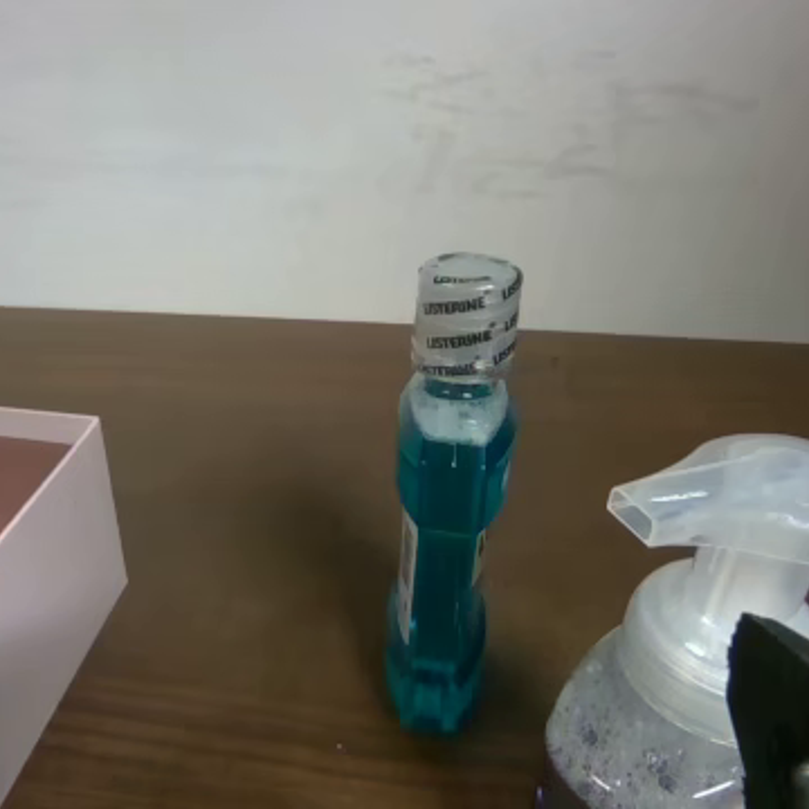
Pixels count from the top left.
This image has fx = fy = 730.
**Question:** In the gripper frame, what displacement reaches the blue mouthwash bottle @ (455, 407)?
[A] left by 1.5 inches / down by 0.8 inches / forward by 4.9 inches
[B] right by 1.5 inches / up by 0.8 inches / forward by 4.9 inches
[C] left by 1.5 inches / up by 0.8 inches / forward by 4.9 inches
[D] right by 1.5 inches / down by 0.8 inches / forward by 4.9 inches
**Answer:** D

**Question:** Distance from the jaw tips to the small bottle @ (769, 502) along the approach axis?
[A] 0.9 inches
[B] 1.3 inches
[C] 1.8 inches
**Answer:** C

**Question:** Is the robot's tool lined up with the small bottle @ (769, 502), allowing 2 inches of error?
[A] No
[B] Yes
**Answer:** A

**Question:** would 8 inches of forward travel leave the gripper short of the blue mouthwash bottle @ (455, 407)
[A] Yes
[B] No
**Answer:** B

